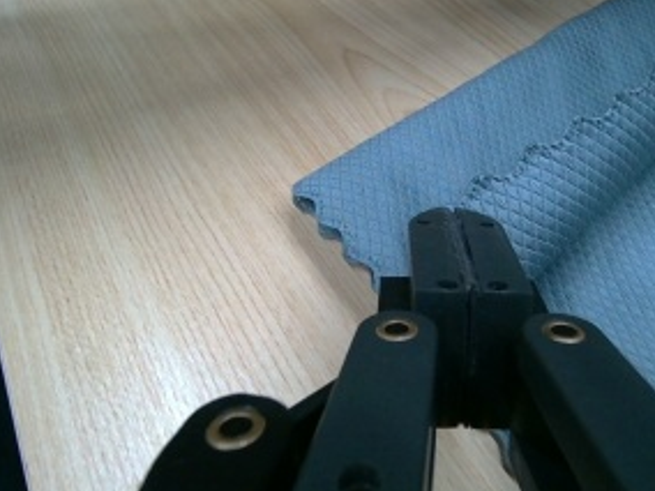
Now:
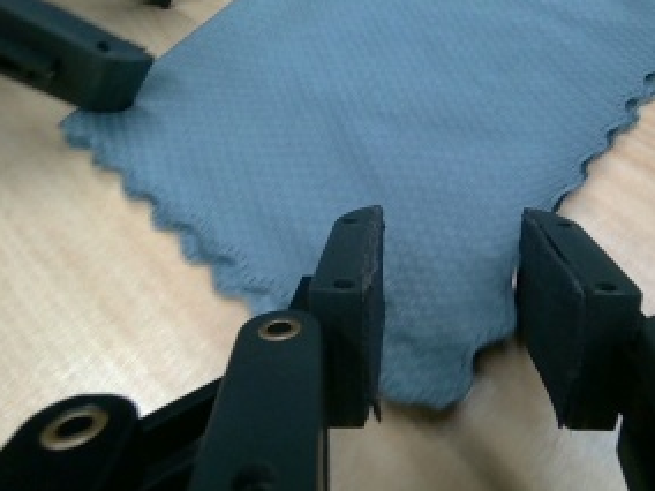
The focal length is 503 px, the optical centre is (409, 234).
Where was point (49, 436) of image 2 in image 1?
on the gripper
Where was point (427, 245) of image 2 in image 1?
out of view
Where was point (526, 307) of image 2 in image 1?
on the gripper
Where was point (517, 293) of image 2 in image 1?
on the gripper
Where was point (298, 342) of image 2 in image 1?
on the gripper
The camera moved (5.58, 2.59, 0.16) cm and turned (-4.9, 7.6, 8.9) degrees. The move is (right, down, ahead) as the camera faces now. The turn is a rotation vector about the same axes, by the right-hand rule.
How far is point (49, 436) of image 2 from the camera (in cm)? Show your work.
In image 1: it moves with the camera, so can't triangulate
Depth by eye: about 5.2 cm
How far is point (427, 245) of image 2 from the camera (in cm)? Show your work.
In image 1: out of view, so can't triangulate
Depth by eye: about 10.4 cm
